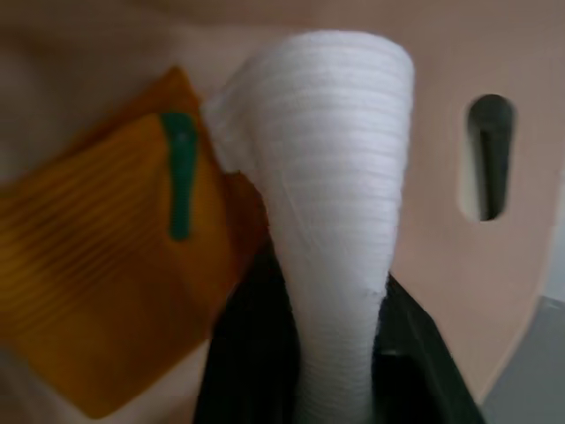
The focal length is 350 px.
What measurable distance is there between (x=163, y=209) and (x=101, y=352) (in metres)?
0.04

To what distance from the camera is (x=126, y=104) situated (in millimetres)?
100

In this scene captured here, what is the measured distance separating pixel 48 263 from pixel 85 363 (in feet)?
0.10

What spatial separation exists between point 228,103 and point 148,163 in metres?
0.04

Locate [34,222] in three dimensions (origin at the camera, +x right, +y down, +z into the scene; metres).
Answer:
(-0.057, 0.003, 0.079)

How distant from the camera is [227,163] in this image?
3.45 inches

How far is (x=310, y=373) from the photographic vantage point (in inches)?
2.25

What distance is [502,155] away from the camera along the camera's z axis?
0.18 metres

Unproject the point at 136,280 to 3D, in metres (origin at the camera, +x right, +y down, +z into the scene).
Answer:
(-0.041, 0.020, 0.097)

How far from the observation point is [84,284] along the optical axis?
0.290 ft

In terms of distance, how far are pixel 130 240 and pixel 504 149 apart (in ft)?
0.60

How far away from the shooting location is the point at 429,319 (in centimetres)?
6.1

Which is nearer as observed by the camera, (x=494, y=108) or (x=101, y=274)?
(x=101, y=274)

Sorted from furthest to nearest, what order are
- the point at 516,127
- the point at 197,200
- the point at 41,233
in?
the point at 516,127
the point at 197,200
the point at 41,233

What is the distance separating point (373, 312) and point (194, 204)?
0.208 feet

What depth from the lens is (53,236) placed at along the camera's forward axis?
0.08 metres

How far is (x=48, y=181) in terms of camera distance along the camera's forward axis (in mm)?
79

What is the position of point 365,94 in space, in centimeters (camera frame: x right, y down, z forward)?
(1.3, -1.8, 5.3)

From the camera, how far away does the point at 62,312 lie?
0.09 metres

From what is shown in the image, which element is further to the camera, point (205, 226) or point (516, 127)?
point (516, 127)

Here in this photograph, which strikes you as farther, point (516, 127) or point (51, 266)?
point (516, 127)

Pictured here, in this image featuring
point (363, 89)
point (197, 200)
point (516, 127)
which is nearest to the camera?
point (363, 89)

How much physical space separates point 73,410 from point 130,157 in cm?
7.6
